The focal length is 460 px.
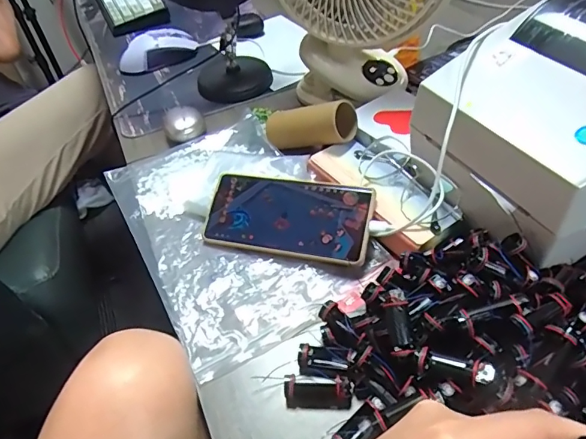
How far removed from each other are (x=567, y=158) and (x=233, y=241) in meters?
0.29

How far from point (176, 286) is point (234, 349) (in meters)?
0.09

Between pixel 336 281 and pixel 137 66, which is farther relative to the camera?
pixel 137 66

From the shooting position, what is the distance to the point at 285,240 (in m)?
0.43

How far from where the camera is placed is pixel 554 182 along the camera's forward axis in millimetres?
317

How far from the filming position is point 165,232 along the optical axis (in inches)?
18.79

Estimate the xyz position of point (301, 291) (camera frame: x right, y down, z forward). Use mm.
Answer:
(7, 64, 408)

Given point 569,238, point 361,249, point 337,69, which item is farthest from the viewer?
point 337,69

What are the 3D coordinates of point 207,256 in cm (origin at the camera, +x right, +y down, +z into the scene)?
(-8.3, 3.6, 44.7)

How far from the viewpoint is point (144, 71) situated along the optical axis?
28.41 inches

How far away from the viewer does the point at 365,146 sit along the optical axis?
48.4cm

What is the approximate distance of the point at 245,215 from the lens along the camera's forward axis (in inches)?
17.81

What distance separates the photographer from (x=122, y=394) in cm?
30.6

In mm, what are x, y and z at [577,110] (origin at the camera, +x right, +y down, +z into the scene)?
(207, -80, 335)

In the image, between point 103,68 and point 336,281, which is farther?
point 103,68

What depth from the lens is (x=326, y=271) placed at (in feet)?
1.37

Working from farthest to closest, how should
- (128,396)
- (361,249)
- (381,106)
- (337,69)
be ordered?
(337,69), (381,106), (361,249), (128,396)

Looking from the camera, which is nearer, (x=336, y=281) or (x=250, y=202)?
(x=336, y=281)

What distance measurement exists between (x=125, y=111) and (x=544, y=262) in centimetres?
54.1

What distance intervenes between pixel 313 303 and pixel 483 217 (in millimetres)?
165

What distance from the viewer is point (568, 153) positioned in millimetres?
315

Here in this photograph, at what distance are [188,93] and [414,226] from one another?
16.58 inches

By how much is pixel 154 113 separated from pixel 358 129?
1.023 ft
